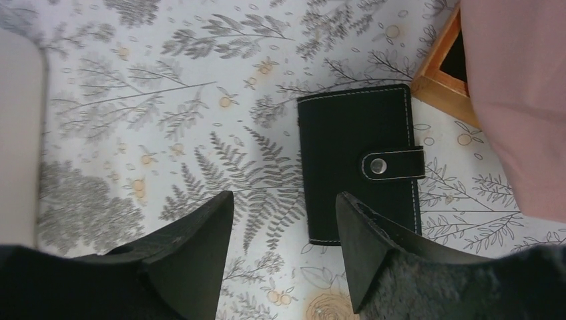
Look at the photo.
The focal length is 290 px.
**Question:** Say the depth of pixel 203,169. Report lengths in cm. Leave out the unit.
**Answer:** 23.8

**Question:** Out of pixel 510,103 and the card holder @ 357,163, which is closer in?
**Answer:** pixel 510,103

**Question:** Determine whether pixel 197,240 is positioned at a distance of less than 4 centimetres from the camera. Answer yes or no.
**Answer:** no

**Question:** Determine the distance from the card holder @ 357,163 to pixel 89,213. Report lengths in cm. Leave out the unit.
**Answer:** 24.6

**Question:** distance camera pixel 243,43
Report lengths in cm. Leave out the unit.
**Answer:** 22.7

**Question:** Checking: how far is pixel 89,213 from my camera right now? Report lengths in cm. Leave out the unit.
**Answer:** 26.6

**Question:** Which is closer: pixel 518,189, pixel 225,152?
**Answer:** pixel 518,189

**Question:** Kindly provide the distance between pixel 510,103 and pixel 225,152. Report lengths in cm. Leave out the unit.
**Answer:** 18.3

